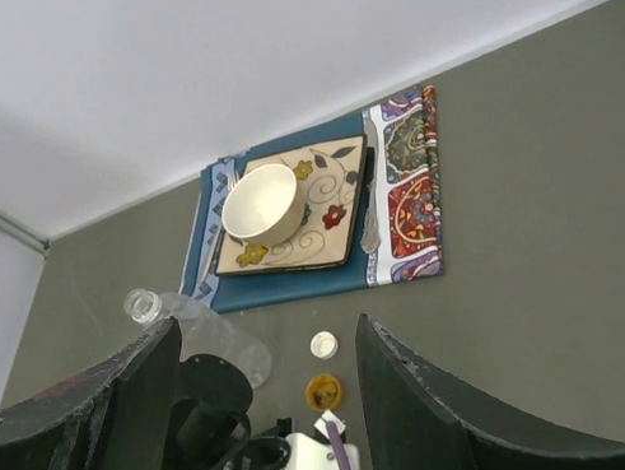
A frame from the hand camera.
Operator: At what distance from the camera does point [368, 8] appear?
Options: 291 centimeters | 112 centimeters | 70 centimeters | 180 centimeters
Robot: 70 centimeters
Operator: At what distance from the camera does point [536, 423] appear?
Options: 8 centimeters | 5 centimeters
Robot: 8 centimeters
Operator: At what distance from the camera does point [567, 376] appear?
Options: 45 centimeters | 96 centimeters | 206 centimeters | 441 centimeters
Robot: 45 centimeters
